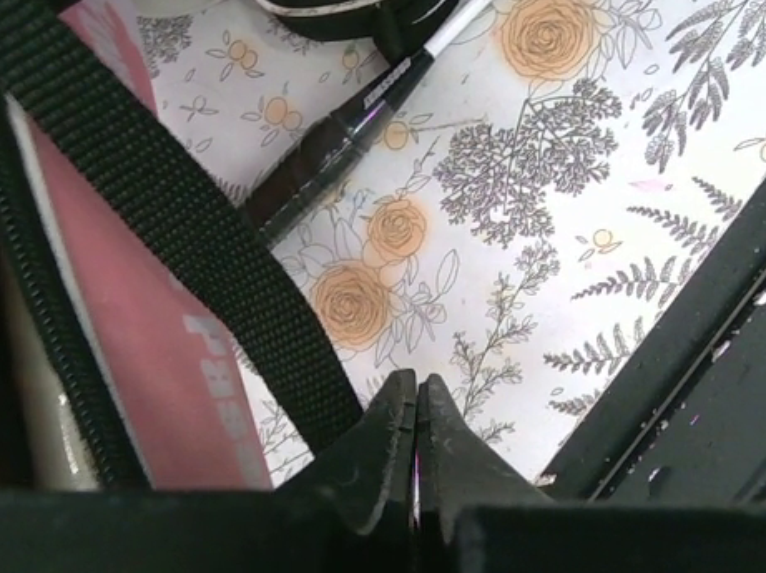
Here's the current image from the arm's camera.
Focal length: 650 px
| the black strap near (142, 195) lateral side | Left. |
| the dark racket handle near (331, 155) lateral side | Left. |
